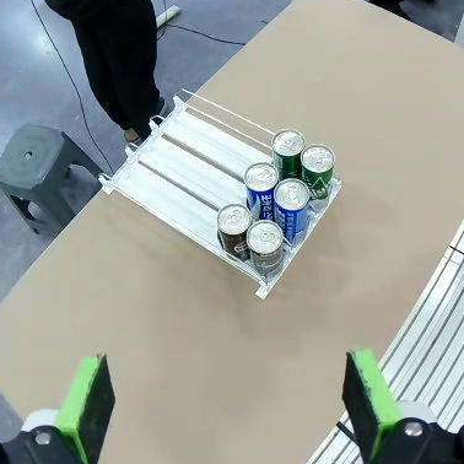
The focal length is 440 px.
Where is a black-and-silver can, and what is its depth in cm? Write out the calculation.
Location: (264, 237)
Edges: (249, 248), (282, 248)
Size in the image = 282 - 249 = 33 px
Actual size ~ 4.7 cm
Distance = focal length * actual size / size in the image = 440 * 4.7 / 33 = 62.7 cm
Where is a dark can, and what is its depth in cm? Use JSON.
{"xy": [233, 219], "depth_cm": 64.1}
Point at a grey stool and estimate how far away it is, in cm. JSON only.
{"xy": [39, 152], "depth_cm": 149.2}
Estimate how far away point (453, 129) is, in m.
0.809
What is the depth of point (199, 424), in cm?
63.9
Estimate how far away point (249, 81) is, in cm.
90.8
